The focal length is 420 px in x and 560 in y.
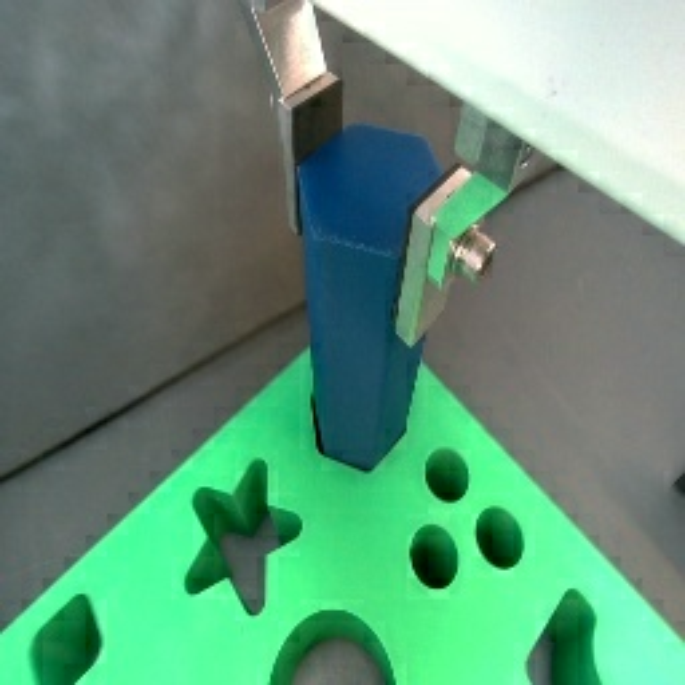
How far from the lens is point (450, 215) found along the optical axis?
4.24 inches

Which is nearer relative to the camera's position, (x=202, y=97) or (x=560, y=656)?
(x=560, y=656)

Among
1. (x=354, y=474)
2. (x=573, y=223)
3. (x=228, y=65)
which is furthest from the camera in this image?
(x=573, y=223)

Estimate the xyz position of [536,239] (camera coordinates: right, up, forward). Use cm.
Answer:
(17.2, 6.8, 35.5)

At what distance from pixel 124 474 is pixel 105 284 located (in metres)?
0.09

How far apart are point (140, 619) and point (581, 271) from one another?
0.35 m

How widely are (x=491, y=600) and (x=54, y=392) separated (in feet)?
0.89

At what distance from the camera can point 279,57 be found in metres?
0.12

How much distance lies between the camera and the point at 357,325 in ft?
0.47

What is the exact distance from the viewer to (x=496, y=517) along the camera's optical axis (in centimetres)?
20.5

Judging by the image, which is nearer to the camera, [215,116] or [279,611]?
[279,611]

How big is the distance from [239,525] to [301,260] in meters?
0.15

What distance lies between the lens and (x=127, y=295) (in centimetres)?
27.8

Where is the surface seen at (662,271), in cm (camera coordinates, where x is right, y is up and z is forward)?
(26.3, 4.5, 33.3)

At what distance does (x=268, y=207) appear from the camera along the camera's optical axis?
0.996ft

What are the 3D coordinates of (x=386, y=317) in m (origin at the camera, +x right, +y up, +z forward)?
(0.017, 0.007, 0.140)

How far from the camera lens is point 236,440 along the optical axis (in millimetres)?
223

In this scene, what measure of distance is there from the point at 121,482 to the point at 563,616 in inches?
10.13

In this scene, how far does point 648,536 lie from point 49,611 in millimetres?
315

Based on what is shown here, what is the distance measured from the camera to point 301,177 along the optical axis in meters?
0.14

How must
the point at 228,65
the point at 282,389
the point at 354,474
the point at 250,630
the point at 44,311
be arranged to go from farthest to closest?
the point at 228,65 > the point at 44,311 > the point at 282,389 > the point at 354,474 > the point at 250,630

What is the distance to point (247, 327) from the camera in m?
0.31
